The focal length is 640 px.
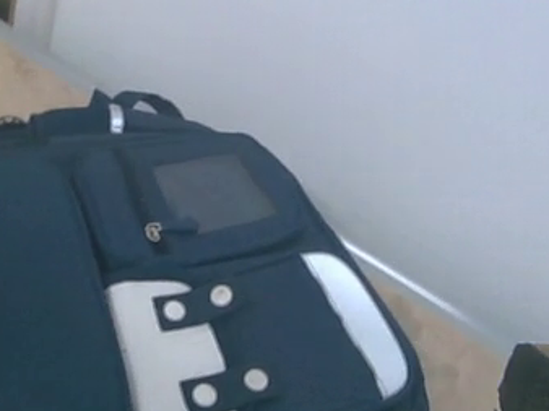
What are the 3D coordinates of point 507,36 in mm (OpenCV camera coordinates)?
(183, -134, 517)

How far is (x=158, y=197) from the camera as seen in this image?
466 mm

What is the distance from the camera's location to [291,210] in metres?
0.501

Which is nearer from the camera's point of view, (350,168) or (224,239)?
(224,239)

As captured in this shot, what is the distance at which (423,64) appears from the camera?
0.557m

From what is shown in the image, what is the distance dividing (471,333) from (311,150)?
0.220m

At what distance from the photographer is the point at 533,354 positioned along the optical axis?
0.095 m

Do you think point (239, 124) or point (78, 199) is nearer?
point (78, 199)

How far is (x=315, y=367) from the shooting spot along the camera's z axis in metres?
0.405

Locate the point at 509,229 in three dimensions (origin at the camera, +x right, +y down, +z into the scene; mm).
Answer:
(206, 20, 599)

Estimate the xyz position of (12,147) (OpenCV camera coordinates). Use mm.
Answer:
(-194, -43, 448)

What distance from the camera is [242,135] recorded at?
553 mm

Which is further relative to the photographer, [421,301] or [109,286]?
[421,301]

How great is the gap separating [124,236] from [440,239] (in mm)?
329

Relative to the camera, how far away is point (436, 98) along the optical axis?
0.567 meters

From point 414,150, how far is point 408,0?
5.39 inches

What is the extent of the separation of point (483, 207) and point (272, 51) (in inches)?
9.45

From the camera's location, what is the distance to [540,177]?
564mm

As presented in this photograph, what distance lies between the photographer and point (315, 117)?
0.626m

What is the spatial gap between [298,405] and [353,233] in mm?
305

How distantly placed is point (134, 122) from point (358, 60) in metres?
0.210
